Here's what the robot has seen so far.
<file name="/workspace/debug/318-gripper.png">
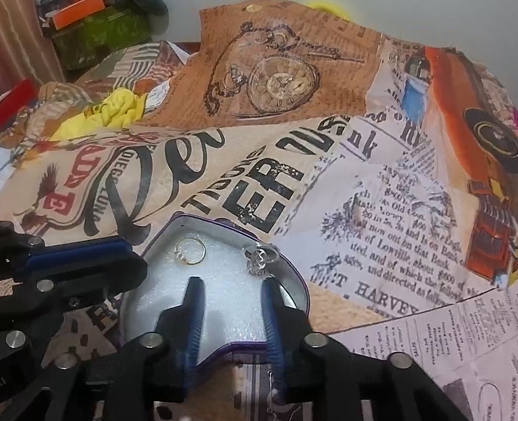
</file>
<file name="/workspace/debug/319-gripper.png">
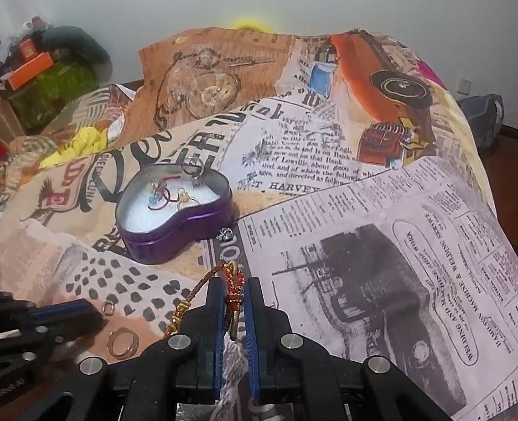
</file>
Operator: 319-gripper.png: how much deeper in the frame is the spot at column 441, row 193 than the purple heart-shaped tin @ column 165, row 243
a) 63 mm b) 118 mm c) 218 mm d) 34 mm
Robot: d)
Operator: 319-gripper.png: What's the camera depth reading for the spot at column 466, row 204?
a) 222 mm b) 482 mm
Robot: a)
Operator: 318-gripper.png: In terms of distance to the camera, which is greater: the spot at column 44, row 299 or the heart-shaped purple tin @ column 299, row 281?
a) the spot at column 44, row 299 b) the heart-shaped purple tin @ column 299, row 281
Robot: b)
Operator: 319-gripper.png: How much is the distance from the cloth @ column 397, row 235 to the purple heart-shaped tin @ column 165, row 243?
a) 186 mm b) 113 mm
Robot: a)
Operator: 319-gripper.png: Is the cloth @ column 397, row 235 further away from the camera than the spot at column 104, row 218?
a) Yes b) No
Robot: b)
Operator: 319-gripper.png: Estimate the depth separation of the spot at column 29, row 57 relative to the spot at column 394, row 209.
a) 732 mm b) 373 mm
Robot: a)
